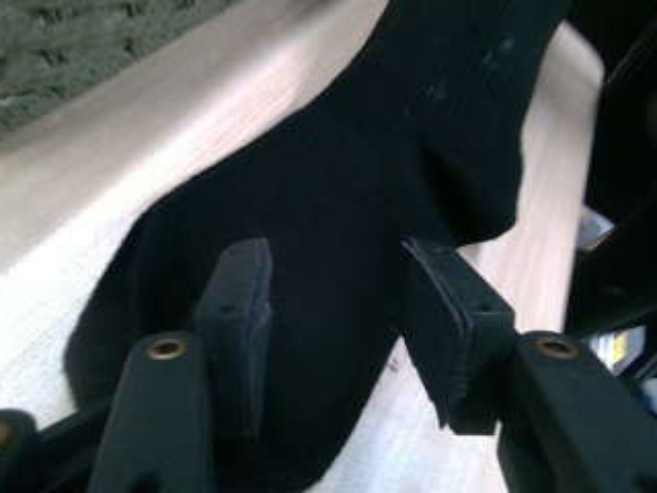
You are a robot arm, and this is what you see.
### Is the spot at pixel (280, 229) out past 30 centimetres from the camera?
No.

### Checking: how far is the spot at pixel (204, 91) from my camera right now?
About 15.8 centimetres.

### How far does the spot at pixel (382, 157) lie from the point of view of this shot?
About 18.1 centimetres.

### From the camera, how far is the spot at pixel (584, 31)?
About 40.3 centimetres.

### How far does the spot at pixel (161, 77) lie from the point of view of this shot?
About 15.1 centimetres.

### Which sits further from the lens, the spot at pixel (265, 107) or the spot at pixel (526, 385)?
The spot at pixel (265, 107).

### What is the distance between the spot at pixel (204, 91) and the spot at pixel (265, 107), measured point to point?
About 2.4 centimetres.

